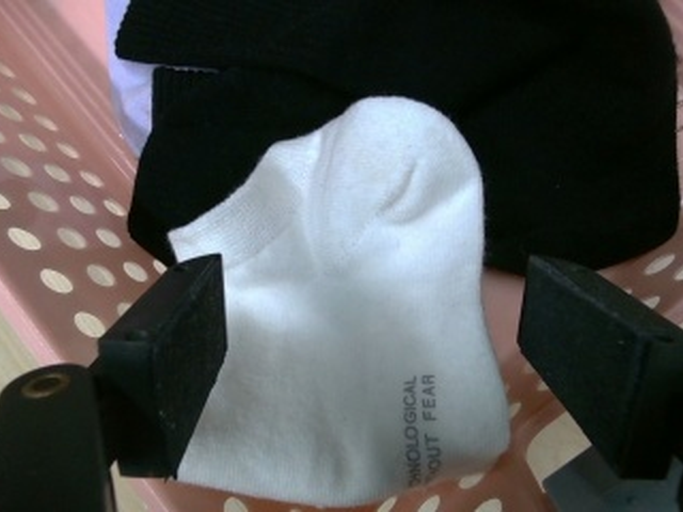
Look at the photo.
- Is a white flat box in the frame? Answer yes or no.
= no
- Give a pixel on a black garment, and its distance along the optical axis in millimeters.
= (568, 139), 147 mm
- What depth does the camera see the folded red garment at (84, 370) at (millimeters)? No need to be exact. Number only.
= folded red garment not found
